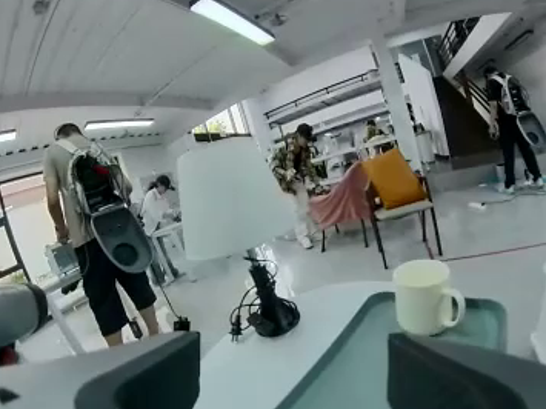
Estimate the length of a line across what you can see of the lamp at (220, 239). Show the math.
True size ≈ 16.1 cm
Edges: (184, 244), (284, 233)
Size in pixels = √((284 − 184)² + (244 − 233)²) = 101 px
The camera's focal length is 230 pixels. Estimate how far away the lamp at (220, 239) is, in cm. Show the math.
Distance from the camera = focal length × true size / size in pixels = 230 × 16.1 / 101 = 36.7 cm
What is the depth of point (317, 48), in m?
3.329
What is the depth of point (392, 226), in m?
2.582
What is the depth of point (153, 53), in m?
2.225
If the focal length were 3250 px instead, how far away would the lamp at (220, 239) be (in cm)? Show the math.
Distance from the camera = focal length × true size / size in pixels = 3250 × 16.1 / 101 = 518.1 cm
